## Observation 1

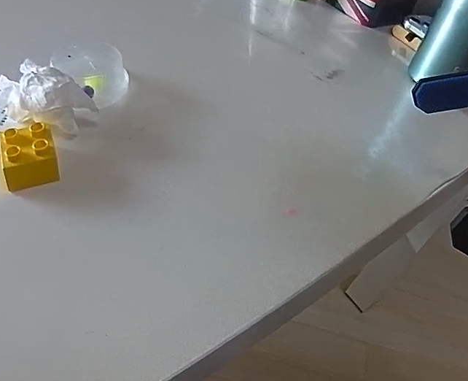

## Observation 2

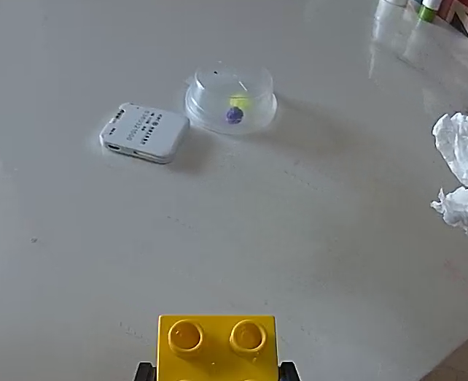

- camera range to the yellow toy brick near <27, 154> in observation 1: 228 mm.
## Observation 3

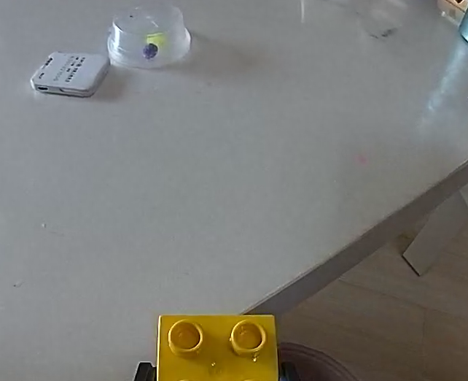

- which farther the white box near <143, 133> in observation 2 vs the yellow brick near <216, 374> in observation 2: The white box.
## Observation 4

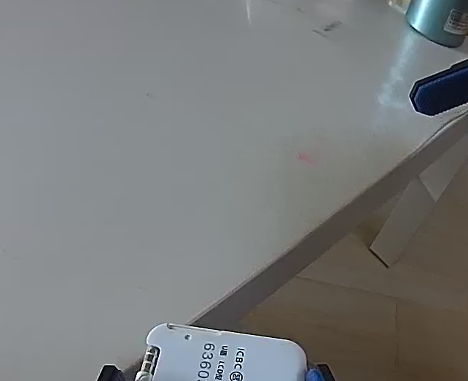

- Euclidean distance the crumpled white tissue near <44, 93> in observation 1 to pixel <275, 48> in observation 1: 221 mm.
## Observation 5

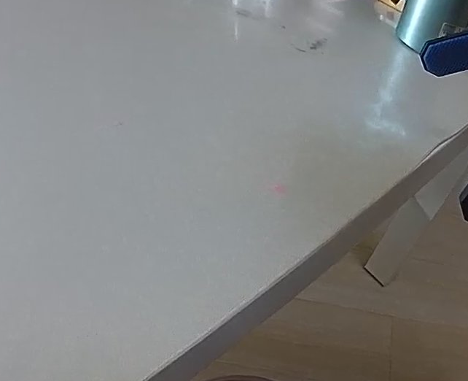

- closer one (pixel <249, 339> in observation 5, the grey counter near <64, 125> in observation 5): The grey counter near <64, 125> in observation 5.
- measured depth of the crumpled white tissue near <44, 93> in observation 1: 247 mm.
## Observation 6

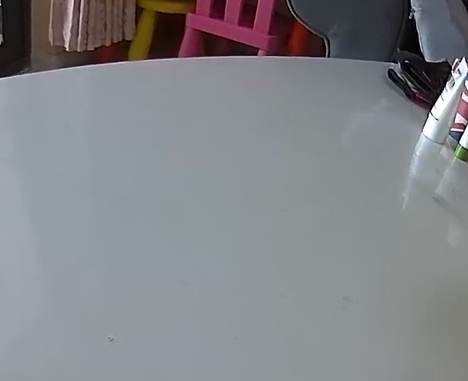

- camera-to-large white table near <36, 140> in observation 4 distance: 257 mm.
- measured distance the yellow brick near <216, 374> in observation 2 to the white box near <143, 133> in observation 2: 186 mm.
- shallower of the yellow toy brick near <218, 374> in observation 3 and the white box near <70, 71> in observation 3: The yellow toy brick.
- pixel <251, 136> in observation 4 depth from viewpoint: 274 mm.
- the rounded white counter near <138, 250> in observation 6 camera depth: 297 mm.
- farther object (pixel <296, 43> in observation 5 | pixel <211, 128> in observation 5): Pixel <296, 43> in observation 5.
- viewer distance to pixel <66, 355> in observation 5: 177 mm.
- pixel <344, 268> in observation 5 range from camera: 764 mm.
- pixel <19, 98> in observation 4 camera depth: 282 mm.
